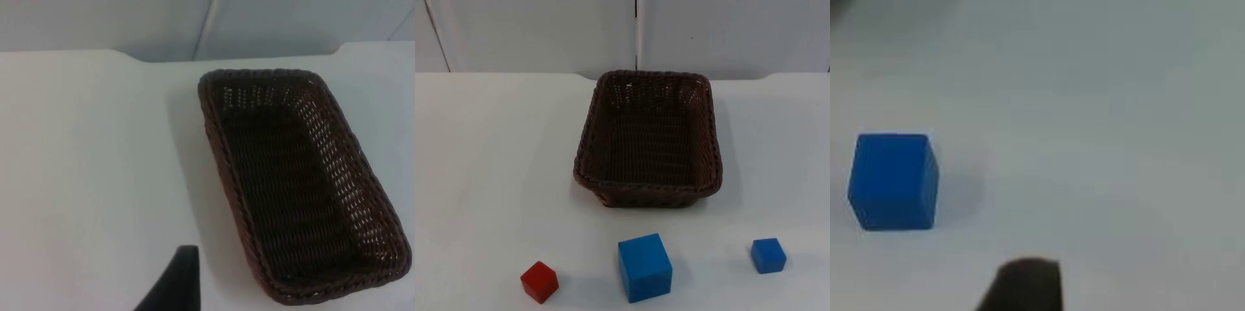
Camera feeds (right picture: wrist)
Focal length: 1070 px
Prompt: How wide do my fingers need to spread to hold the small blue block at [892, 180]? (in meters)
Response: Looks like 0.038 meters.

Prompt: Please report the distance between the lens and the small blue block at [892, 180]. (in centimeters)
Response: The camera is 43.1 centimeters from the small blue block at [892, 180].

